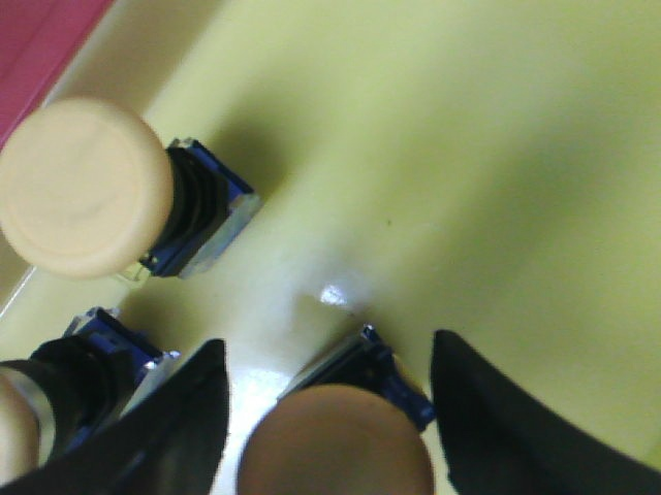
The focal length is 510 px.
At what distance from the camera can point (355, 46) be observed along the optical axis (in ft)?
0.581

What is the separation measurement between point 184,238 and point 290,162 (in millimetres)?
54

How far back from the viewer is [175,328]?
181 millimetres

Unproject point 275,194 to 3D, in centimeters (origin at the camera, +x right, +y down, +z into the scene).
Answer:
(-1.8, -1.5, 17.9)

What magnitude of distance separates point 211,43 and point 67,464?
6.01 inches

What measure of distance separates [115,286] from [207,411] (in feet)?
0.351

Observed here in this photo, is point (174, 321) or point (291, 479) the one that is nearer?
point (291, 479)

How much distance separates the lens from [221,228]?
0.526 feet

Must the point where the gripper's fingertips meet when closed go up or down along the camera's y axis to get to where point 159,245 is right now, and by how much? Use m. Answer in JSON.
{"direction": "up", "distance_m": 0.029}

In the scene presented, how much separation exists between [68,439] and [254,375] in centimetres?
6.5

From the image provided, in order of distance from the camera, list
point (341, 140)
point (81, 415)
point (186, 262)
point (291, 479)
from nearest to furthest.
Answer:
point (291, 479) → point (81, 415) → point (186, 262) → point (341, 140)

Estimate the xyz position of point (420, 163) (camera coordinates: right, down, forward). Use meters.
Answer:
(0.032, -0.025, 0.173)

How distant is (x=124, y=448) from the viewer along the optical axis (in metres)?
0.072

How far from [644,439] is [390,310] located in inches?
3.41

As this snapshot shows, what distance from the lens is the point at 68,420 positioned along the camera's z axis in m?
0.123

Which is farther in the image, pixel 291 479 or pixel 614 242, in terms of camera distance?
pixel 614 242

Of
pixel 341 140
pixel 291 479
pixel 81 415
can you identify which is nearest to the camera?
pixel 291 479

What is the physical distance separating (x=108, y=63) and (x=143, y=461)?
0.455 feet

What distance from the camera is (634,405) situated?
0.160 meters

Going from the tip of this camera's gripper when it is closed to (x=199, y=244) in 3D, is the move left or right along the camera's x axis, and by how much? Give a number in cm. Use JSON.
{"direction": "left", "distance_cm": 4.1}

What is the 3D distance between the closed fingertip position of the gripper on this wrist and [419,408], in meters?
0.029

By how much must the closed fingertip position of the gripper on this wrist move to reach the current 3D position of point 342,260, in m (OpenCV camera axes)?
(0.002, -0.023, 0.058)

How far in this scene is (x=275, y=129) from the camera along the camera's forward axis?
18.0cm

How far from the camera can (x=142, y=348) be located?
165 millimetres

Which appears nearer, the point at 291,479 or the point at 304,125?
the point at 291,479

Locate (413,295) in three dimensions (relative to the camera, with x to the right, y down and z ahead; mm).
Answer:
(29, 20, 171)

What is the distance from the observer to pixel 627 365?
6.32 inches
